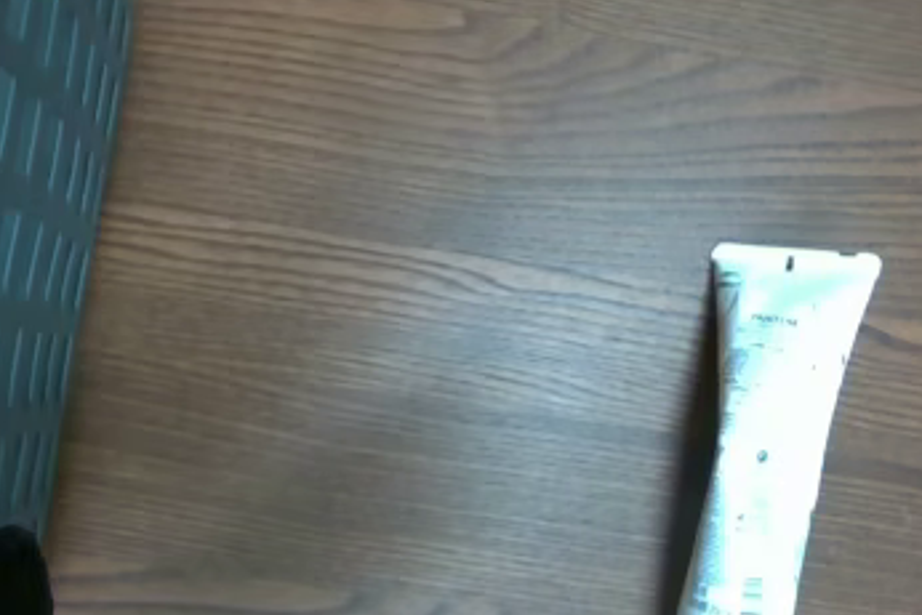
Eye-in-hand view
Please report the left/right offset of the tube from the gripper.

139 mm right

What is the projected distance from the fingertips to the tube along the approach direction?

285 mm

